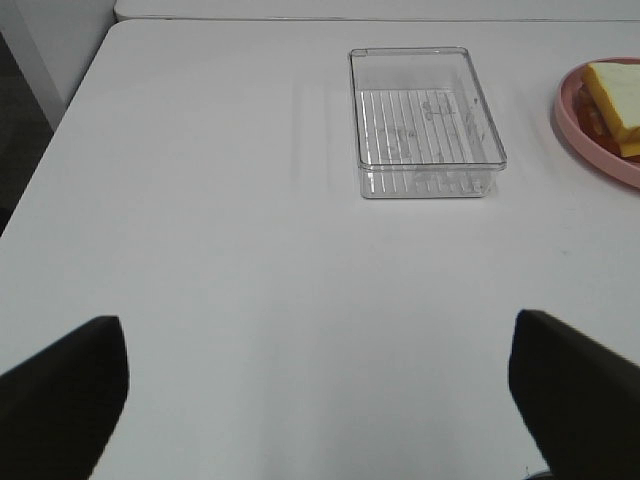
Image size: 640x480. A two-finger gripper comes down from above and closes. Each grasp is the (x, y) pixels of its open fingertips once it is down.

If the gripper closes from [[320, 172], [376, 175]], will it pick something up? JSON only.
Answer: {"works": false, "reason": "off_balance"}

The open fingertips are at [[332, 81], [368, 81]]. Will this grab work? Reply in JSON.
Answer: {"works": false, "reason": "off_balance"}

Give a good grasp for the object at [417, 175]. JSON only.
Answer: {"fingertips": [[449, 122], [499, 122]]}

